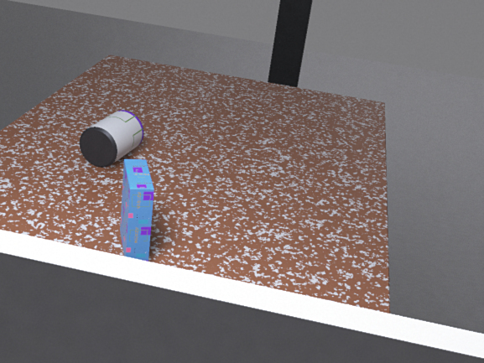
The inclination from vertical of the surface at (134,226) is 0°.
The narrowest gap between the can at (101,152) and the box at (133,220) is 19.9 centimeters.
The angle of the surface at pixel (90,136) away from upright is 0°.
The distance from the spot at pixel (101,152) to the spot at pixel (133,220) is 30.6 centimeters.
